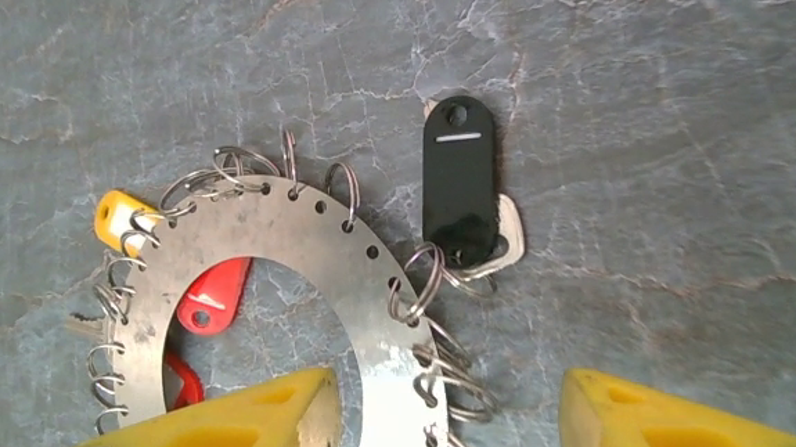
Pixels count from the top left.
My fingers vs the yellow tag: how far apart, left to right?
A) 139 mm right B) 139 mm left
B
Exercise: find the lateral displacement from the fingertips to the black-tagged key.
3 mm right
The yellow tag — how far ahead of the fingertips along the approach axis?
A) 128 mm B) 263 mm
A
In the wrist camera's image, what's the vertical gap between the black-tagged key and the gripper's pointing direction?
9 mm up
